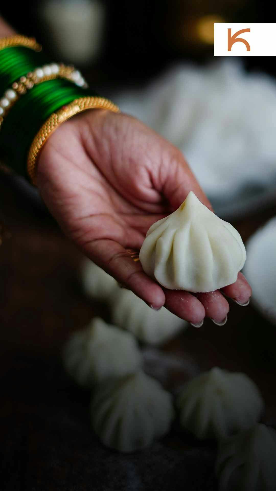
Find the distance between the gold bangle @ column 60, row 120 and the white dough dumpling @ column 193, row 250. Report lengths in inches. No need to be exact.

5

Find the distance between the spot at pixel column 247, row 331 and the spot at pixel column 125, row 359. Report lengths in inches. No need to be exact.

3

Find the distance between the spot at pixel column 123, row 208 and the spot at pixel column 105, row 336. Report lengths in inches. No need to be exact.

4

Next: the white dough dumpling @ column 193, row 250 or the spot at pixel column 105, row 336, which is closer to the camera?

white dough dumpling @ column 193, row 250

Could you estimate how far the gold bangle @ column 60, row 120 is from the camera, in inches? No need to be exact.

17

